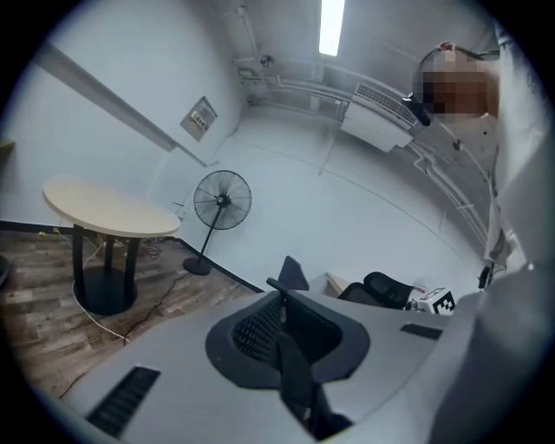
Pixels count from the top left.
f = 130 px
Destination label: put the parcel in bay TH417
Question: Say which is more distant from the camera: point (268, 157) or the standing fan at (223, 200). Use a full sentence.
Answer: Between the standing fan at (223, 200) and point (268, 157), the one that lies farther from the camera is point (268, 157).

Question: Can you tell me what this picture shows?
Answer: A fisheye view of a white-walled room with a round-topped table, a black standing fan, a grey surface with a dark gripper over it, and a person at the right whose face is blurred.

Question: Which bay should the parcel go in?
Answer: Bay TH417

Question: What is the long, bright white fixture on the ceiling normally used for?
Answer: Lighting the room

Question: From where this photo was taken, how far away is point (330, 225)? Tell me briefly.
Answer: In camera coordinates, point (330, 225) has a depth of 182 centimeters.

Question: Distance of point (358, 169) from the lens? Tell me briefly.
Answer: Point (358, 169) has a depth from the camera of 184 centimeters.

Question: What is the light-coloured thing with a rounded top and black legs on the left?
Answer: A table

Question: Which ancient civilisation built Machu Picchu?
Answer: The Inca

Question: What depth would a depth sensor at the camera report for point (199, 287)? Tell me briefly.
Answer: The distance between the lens and point (199, 287) is 132 centimeters.

